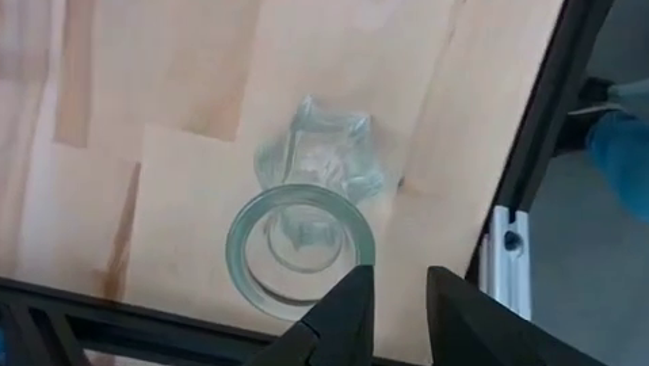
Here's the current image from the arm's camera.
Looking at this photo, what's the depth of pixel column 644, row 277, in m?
About 1.014 m
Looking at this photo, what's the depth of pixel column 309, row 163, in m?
About 0.236 m
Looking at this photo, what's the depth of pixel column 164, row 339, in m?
About 0.254 m
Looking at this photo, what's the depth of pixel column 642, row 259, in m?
About 1.003 m
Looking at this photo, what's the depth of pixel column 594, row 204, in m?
About 0.974 m
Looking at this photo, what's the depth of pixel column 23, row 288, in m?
About 0.254 m
